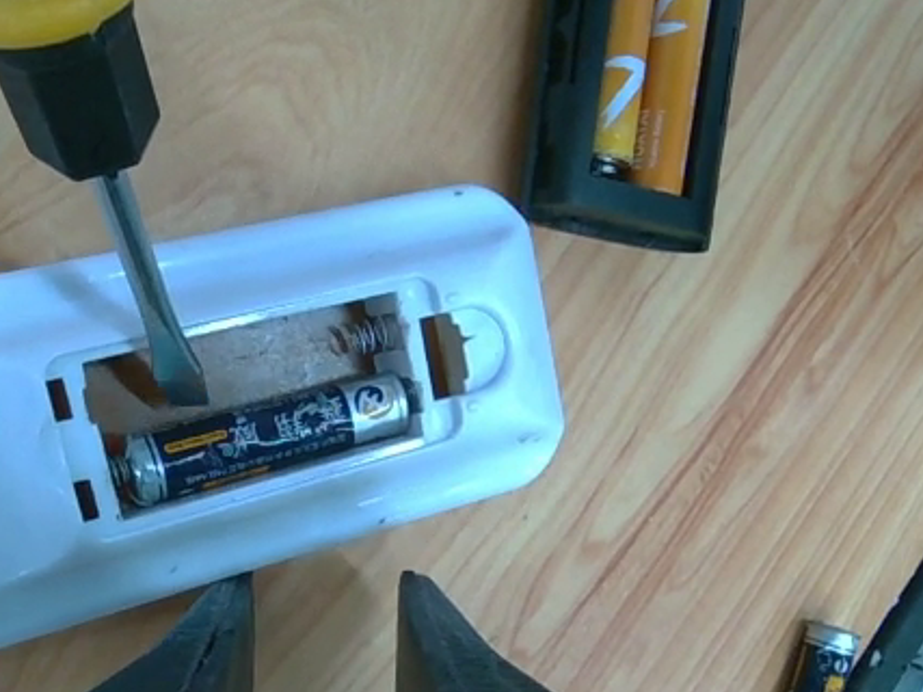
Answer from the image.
(1) Roughly how long would you say the battery at pixel <271, 435> is? In centimetres, please. Just the number.
Solution: 4.5
(2) Teleop here, how wide is the battery at pixel <271, 435> so I can set the jaws? In centimetres, please. Just the number.
Solution: 1.0
(3) I need to know which of the screwdriver at pixel <35, 7> and the battery at pixel <271, 435> is farther from the camera.
Solution: battery
